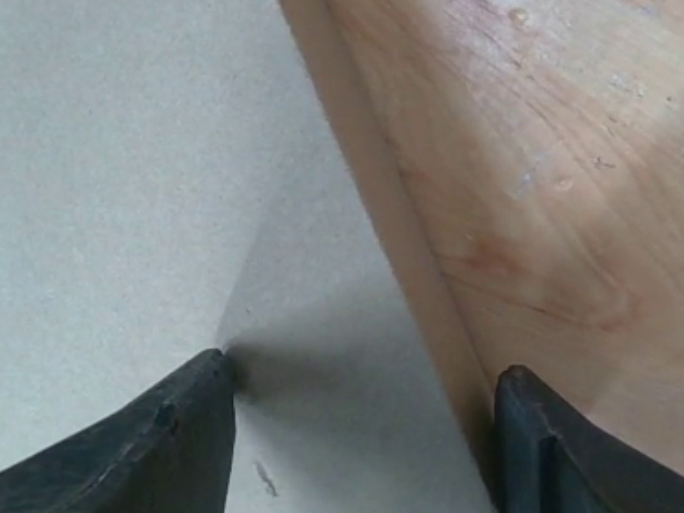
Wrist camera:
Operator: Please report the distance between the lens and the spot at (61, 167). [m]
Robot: Roughly 0.156 m.
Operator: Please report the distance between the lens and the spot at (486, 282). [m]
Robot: Roughly 0.152 m.
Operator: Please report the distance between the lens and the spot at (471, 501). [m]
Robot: Roughly 0.135 m.
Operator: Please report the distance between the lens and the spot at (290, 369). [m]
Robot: Roughly 0.144 m.
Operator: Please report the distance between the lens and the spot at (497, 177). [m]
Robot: Roughly 0.145 m.
